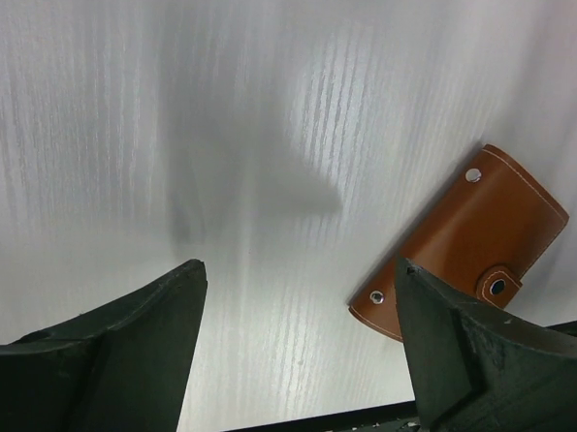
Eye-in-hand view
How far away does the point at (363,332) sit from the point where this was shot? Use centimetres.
about 20.6 cm
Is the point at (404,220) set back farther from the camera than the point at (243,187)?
yes
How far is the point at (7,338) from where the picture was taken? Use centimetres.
about 15.3 cm
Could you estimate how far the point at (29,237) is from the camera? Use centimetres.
about 13.8 cm
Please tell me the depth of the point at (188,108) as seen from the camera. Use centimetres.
about 13.4 cm
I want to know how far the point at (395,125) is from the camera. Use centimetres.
about 15.8 cm
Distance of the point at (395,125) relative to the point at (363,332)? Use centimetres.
about 11.3 cm
